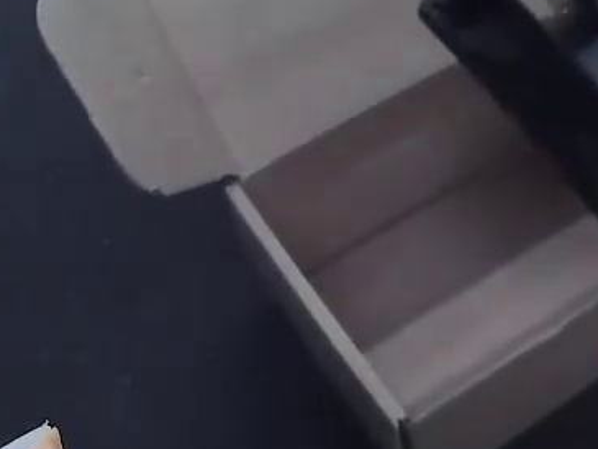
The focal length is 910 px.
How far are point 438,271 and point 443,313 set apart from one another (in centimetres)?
2.3

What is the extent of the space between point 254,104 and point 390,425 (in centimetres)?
14.3

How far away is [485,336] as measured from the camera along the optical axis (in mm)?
402

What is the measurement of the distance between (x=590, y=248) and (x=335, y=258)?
0.124 metres

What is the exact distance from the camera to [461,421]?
0.318m

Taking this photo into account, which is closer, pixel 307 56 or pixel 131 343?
pixel 307 56

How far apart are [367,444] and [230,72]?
0.556 feet

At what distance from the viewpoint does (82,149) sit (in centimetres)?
51.8

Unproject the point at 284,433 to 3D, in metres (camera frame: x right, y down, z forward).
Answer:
(-0.007, 0.092, 0.395)

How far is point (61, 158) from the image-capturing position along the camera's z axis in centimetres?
51.8

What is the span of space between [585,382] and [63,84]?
371 mm

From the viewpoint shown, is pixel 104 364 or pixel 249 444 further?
pixel 104 364

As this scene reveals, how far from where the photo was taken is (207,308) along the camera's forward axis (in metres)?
0.439

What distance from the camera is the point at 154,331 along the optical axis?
43.7cm

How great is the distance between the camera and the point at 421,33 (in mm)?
382

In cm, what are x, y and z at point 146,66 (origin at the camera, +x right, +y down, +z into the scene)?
(-5.8, -5.9, 32.7)

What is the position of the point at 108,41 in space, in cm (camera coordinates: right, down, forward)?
(-6.9, -6.6, 30.8)

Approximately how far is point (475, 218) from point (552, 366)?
125mm

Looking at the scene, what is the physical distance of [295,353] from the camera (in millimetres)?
416

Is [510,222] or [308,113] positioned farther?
[510,222]

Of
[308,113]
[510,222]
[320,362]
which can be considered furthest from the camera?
[510,222]

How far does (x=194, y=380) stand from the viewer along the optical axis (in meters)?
0.418

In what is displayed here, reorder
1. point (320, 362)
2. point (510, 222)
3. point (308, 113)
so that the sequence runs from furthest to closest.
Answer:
point (510, 222) → point (320, 362) → point (308, 113)
